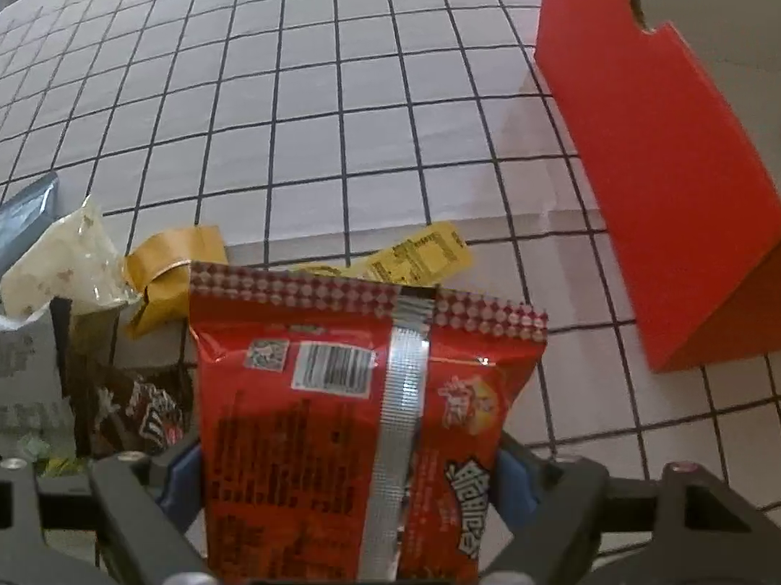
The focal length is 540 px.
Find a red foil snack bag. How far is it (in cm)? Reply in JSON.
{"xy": [352, 406], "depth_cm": 12.0}
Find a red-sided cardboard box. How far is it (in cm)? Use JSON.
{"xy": [730, 45], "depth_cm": 26.3}
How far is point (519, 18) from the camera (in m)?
0.31
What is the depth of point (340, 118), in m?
0.29
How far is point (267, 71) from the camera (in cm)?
31.5
